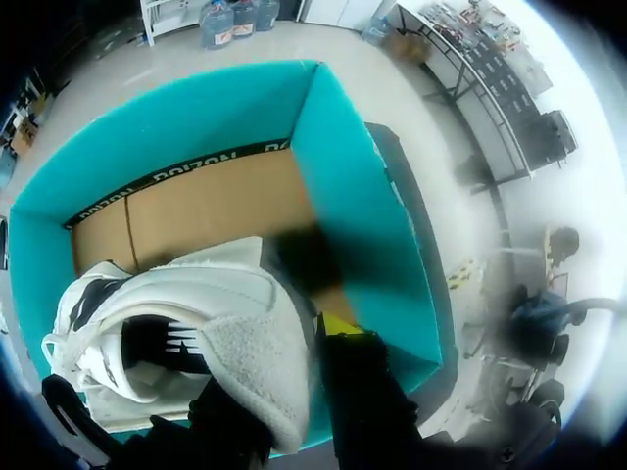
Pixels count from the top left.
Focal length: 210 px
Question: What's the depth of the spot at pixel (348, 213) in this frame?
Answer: 7.6 inches.

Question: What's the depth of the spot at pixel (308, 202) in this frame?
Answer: 10.6 inches.

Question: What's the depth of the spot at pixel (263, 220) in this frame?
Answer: 9.9 inches.

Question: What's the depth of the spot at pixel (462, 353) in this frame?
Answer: 50.3 inches.

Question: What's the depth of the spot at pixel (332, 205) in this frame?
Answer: 8.6 inches.

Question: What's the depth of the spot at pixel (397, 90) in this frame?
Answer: 58.2 inches.

